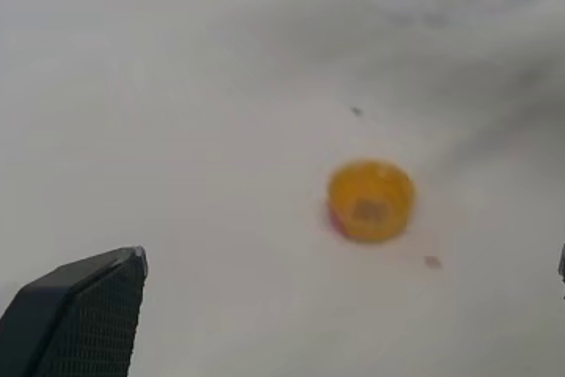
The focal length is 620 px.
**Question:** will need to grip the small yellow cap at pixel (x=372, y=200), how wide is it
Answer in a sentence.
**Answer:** I'd estimate 29mm.

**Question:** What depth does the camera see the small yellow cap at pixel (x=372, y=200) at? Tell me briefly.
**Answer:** Somewhere near 206mm.

